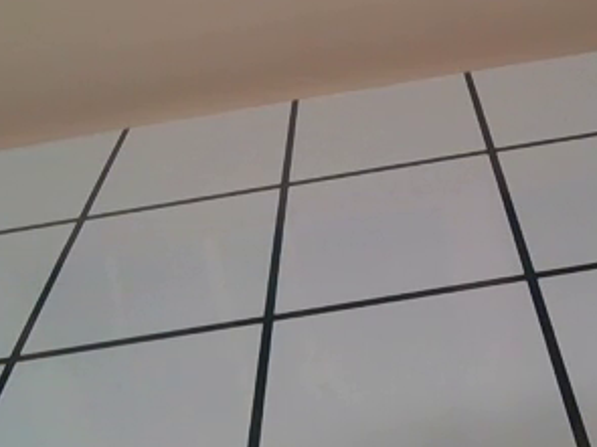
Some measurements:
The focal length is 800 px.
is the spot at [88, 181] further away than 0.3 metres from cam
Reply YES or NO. YES
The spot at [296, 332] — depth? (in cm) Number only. 29.5
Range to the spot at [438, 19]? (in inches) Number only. 18.5
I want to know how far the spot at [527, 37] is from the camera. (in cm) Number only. 46.7
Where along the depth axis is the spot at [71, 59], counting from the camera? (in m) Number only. 0.500
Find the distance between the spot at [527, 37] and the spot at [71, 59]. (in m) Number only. 0.269
